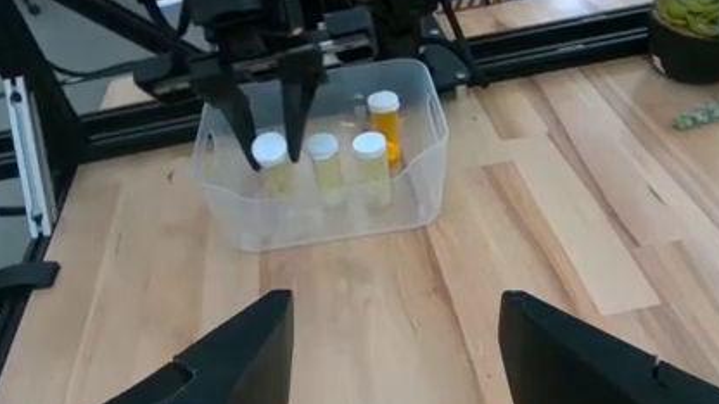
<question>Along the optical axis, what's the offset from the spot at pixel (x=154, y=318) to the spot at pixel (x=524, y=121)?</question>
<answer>12.3 cm.</answer>
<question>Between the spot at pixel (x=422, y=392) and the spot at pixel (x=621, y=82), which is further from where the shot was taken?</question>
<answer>The spot at pixel (x=621, y=82).</answer>
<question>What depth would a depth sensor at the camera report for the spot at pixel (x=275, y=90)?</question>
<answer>50.1 cm.</answer>
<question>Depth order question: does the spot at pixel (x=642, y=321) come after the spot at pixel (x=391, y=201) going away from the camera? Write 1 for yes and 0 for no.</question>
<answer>0</answer>
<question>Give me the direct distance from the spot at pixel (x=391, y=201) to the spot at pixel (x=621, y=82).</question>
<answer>30.1 cm.</answer>
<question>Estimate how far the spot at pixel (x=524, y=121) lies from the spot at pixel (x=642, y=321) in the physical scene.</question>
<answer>23.8 cm.</answer>
